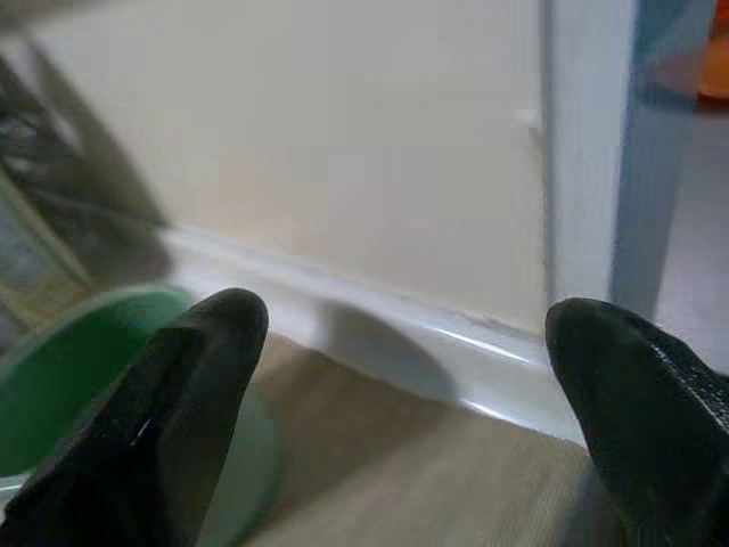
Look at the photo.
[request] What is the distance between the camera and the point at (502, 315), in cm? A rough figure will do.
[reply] 17 centimetres.
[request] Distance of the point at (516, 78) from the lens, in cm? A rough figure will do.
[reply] 11 centimetres.
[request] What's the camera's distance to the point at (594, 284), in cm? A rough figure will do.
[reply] 14 centimetres.
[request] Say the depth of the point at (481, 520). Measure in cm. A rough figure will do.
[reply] 17 centimetres.
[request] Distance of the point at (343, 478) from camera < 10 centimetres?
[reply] No.
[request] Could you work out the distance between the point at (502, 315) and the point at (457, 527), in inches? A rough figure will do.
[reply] 3 inches.
